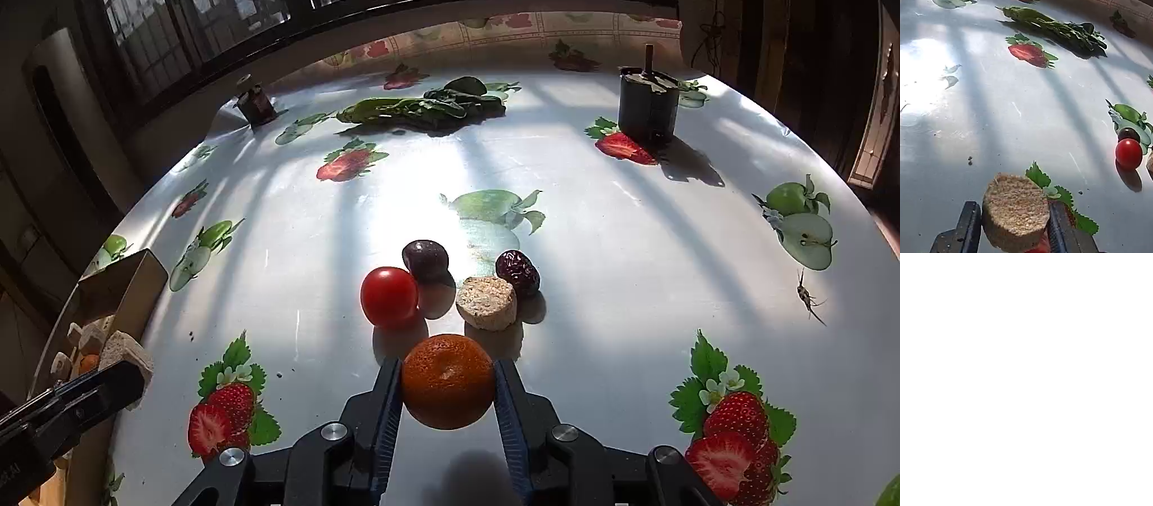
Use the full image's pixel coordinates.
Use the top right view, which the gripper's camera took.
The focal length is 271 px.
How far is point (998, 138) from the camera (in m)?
0.241
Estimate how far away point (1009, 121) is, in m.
0.258
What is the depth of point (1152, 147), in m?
0.295
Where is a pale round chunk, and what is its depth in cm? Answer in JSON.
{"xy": [1015, 215], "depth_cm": 10.3}
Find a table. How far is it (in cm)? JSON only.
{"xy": [998, 114], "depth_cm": 26.1}
